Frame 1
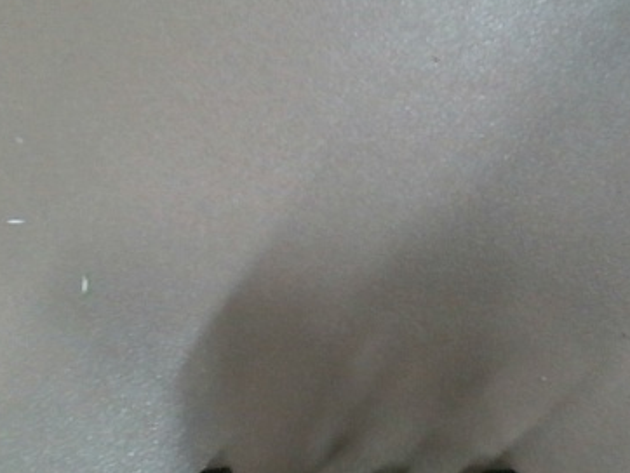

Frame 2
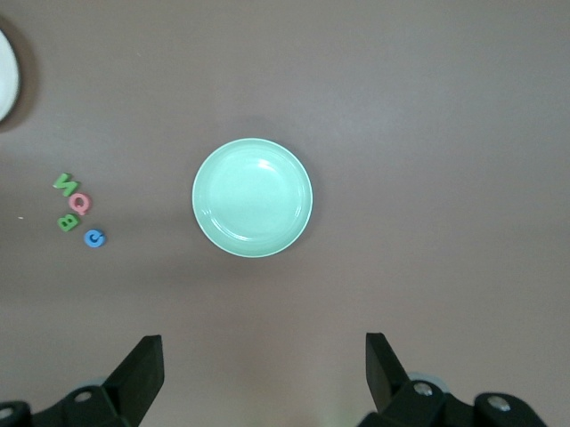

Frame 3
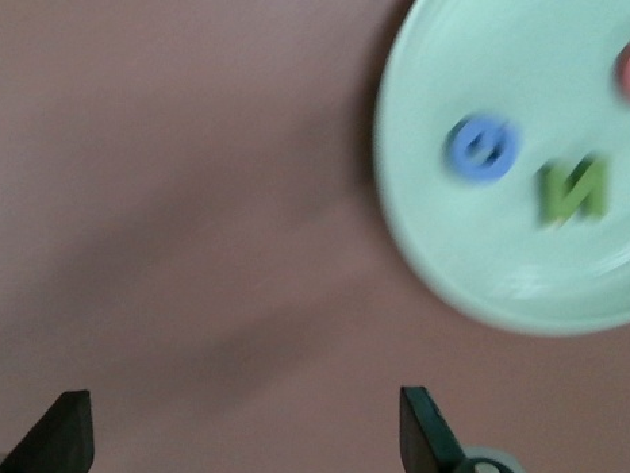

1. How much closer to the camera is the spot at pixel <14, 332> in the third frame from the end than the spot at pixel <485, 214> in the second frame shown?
435 millimeters.
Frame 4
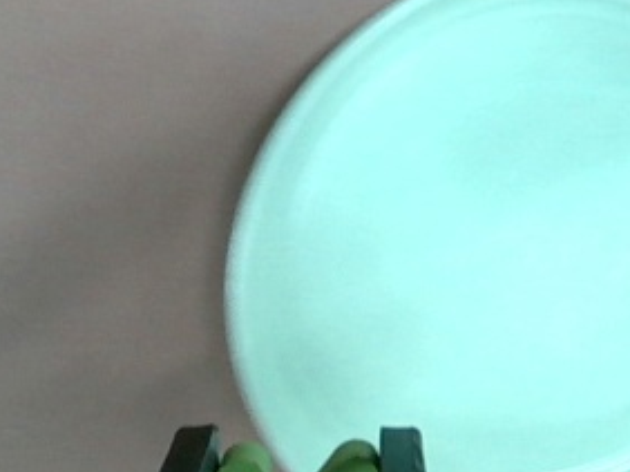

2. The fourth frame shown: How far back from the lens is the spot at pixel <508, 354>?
285 millimeters.
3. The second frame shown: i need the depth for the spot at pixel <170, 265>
614 millimeters.
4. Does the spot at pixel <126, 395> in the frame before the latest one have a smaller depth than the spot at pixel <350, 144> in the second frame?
Yes.
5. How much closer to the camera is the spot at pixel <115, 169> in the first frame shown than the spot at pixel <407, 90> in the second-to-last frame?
76 millimeters.
